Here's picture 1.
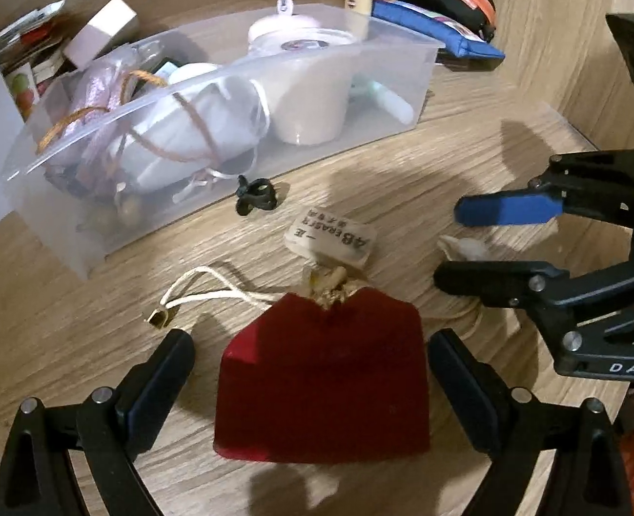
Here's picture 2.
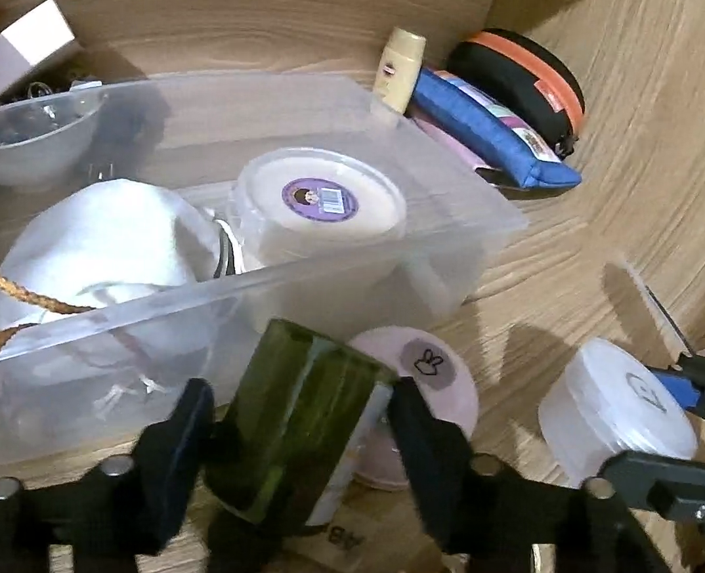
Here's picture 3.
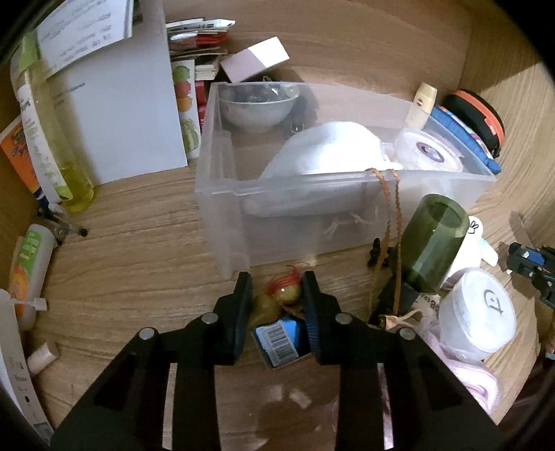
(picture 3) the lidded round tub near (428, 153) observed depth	137 mm
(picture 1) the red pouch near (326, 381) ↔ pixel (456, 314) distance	68 mm
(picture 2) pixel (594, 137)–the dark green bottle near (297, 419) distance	408 mm
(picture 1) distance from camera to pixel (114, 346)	113 mm
